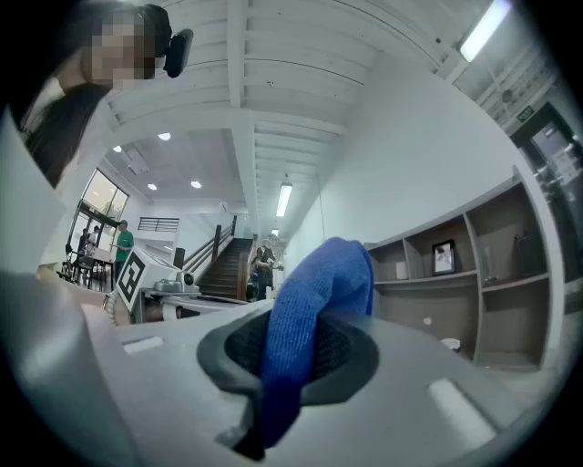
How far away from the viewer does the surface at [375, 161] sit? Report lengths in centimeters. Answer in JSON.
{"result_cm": 98.4}
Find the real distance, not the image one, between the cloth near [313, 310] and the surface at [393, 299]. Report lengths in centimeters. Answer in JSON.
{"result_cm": 97.2}
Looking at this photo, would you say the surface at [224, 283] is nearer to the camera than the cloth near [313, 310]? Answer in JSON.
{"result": false}
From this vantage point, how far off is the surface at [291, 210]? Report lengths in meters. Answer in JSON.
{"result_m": 3.554}
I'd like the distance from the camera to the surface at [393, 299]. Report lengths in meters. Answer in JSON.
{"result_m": 0.710}
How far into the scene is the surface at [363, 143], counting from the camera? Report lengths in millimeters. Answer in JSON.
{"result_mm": 1114}
